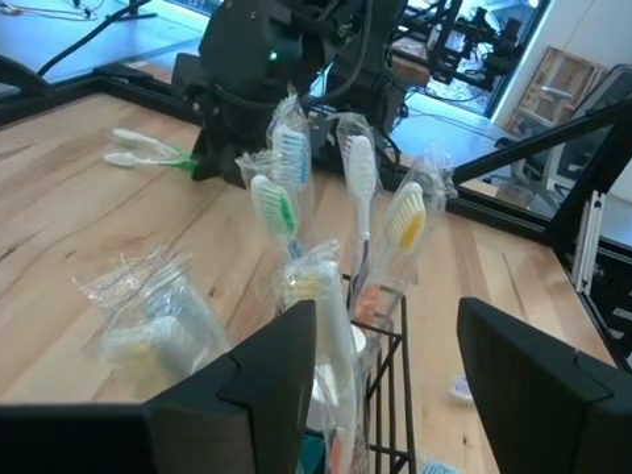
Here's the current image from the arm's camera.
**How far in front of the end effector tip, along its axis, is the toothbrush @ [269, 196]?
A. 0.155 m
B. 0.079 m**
B

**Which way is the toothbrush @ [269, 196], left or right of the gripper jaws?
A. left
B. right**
A

